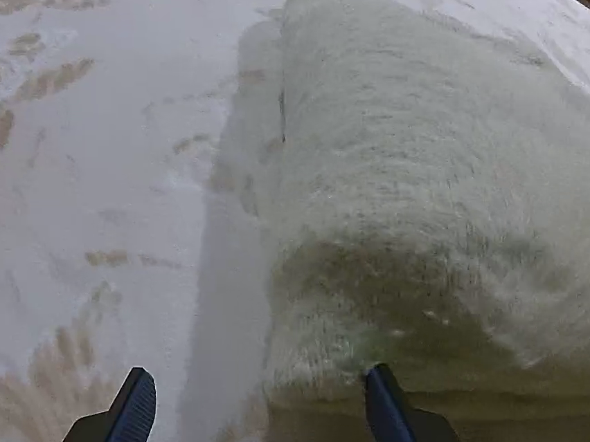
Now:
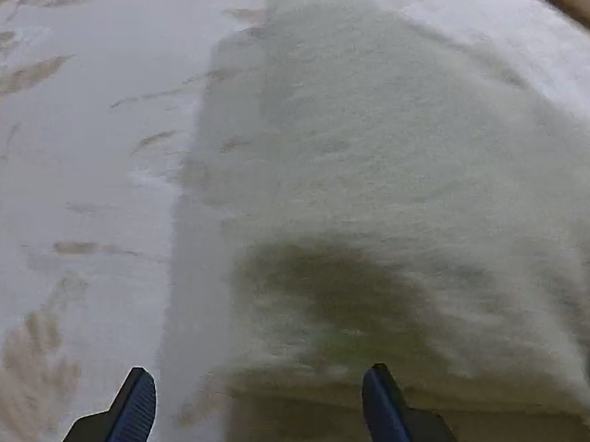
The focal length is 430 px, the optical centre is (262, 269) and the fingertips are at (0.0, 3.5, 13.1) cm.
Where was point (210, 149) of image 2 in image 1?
[244, 152]
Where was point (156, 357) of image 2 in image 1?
[189, 371]
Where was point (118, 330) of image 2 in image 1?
[152, 344]
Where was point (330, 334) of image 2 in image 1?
[371, 336]
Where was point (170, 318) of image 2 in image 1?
[205, 331]
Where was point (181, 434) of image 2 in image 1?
out of view
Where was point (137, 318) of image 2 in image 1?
[172, 331]
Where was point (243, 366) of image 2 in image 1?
[283, 380]
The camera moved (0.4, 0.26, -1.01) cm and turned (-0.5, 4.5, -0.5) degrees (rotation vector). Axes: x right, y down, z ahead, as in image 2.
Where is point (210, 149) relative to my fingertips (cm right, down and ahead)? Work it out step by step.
Match in image 1: (244, 152)
Lens distortion: small
Without the rotation = (244, 152) rotated by (0.5, -4.5, 0.5) degrees = (211, 147)
Shift in y = 147 - 149 = -2 px, too small to triangulate
Depth by eye ≈ 21.4 cm
Right of the camera ≈ -2.7 cm
Down from the camera ≈ -6.2 cm
From the fingertips = (right, down, depth) - fingertips = (-2.7, -6.2, 21.4) - (0.0, 3.5, 13.1) = (-2.7, -9.7, 8.3) cm
Would closing now pinch that exact spot? no
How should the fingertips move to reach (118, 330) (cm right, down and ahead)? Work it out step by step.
Match in image 1: (152, 344)
Lens distortion: small
Without the rotation = (152, 344) rotated by (0.5, -4.5, 0.5) degrees = (115, 341)
Shift in y = 341 - 330 = 11 px
Pixels from centre = 341 - 269 = 72 px
Depth = (focal length * move down - pixels from centre * move ahead) / shift = (430 * 0.26 - 72 * (-1.01)) / 11 = (111.8 - (-72.72)) / 11 = 184.52 / 11 = 16.8 cm
Right of the camera ≈ -5.9 cm
Down from the camera ≈ 2.5 cm
From the fingertips = (right, down, depth) - fingertips = (-5.9, 2.5, 16.8) - (0.0, 3.5, 13.1) = (-5.9, -1.0, 3.7) cm
Would closing now pinch that exact spot? no
